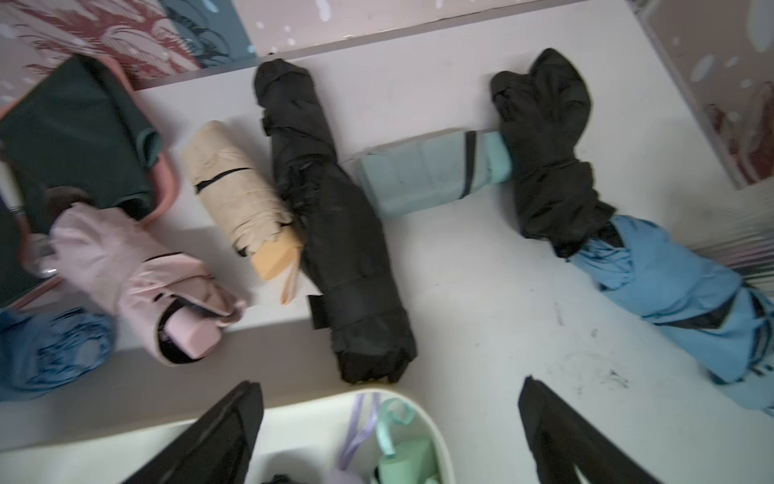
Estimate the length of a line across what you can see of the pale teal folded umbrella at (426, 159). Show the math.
True size ≈ 7.1 cm
Endpoints: (420, 135), (438, 205)
Apparent size = √((438 − 420)² + (205 − 135)²) = 72 px
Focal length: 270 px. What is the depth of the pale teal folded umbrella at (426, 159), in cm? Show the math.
Distance from the camera = focal length × true size / apparent size = 270 × 7.1 / 72 = 26.6 cm
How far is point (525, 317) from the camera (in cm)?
26.2
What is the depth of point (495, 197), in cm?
29.8
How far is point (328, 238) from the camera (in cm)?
23.5
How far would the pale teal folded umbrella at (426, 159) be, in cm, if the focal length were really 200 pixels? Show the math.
Distance from the camera = focal length × true size / apparent size = 200 × 7.1 / 72 = 19.7 cm
